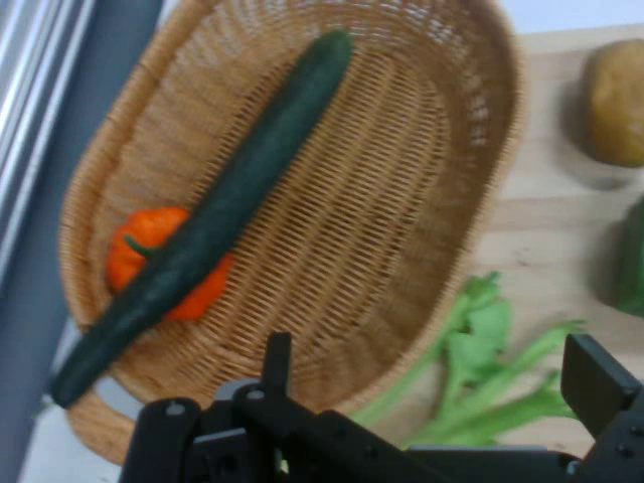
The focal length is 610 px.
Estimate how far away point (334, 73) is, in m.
0.457
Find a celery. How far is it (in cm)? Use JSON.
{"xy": [482, 371], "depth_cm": 40.3}
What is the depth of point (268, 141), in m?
0.422
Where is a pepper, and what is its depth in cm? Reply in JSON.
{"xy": [135, 258], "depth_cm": 40.8}
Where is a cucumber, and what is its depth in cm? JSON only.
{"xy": [221, 212], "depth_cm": 39.8}
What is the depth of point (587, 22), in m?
0.481
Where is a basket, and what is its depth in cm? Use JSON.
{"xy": [433, 171], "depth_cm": 45.2}
